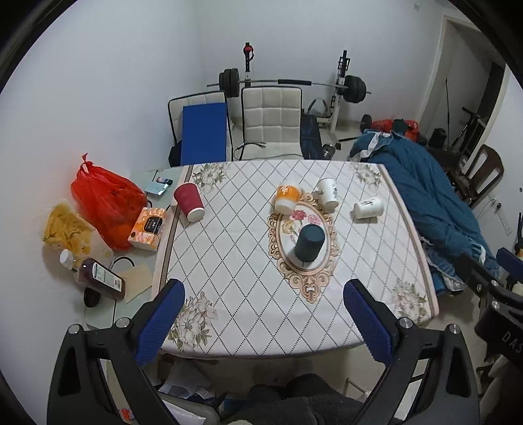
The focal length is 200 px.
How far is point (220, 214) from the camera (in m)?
0.63
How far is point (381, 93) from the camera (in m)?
1.84
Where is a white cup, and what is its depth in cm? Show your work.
Location: (328, 192)
Edge pixels: (321, 179), (329, 213)
Span in pixels = √((329 − 321)² + (213 − 179)²) = 35 px
True span ≈ 11.5 cm
Depth = focal length × true span / span in pixels = 200 × 11.5 / 35 = 65.7 cm
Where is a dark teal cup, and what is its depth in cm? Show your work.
Location: (309, 244)
Edge pixels: (297, 238), (321, 248)
Span in pixels = √((321 − 297)² + (248 − 238)²) = 26 px
True span ≈ 6.5 cm
Depth = focal length × true span / span in pixels = 200 × 6.5 / 26 = 50.0 cm
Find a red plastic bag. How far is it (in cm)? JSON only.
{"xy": [105, 203], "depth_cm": 47.5}
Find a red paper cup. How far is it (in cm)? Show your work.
Location: (190, 201)
Edge pixels: (179, 207), (201, 197)
Span in pixels = √((201 − 179)² + (207 − 197)²) = 24 px
True span ≈ 7.6 cm
Depth = focal length × true span / span in pixels = 200 × 7.6 / 24 = 63.3 cm
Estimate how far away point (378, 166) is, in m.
0.78
